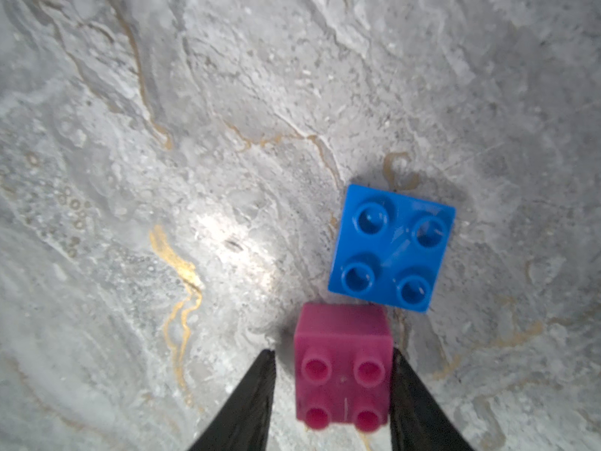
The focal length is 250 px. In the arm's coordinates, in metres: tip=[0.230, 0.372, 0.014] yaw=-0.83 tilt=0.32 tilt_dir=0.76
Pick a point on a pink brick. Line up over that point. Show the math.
Pink brick: at (342, 374)
Spot straight below the gripper: (333, 364)
Offset right in the picture ≈ 0.003 m
Offset up in the picture ≈ 0.007 m (as if seen from straight overhead; perspective puts the point's pixel below the landing spot)
Picture right, in the arm's axes = (cos(yaw), sin(yaw)) = (cos(-0.83), sin(-0.83)) = (0.675, -0.738)
Picture up, in the arm's axes = (-sin(yaw), cos(yaw)) = (0.738, 0.675)
Move = offset right × picture right + offset up × picture up = 0.003 × (0.675, -0.738) + 0.007 × (0.738, 0.675) = (0.007, 0.003) m
Target = tip + move = (0.230, 0.372) + (0.007, 0.003) = (0.237, 0.375) m
Length of the move = √(0.007² + 0.003²) = 0.008 m
Lined up to begin with (within 0.02 m)? 0.008 < 0.02, so yes
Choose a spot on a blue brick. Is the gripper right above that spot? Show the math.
Blue brick: at (391, 248)
Spot straight below the gripper: (333, 364)
Offset right in the picture ≈ 0.019 m
Offset up in the picture ≈ 0.044 m
Picture right, in the arm's axes = (cos(yaw), sin(yaw)) = (cos(-0.83), sin(-0.83)) = (0.675, -0.738)
Picture up, in the arm's axes = (-sin(yaw), cos(yaw)) = (0.738, 0.675)
Move = offset right × picture right + offset up × picture up = 0.019 × (0.675, -0.738) + 0.044 × (0.738, 0.675) = (0.045, 0.016) m
Target = tip + move = (0.230, 0.372) + (0.045, 0.016) = (0.275, 0.388) m
Length of the move = √(0.045² + 0.016²) = 0.048 m
Lined up (within 0.02 m)? 0.048 ≥ 0.02, so no
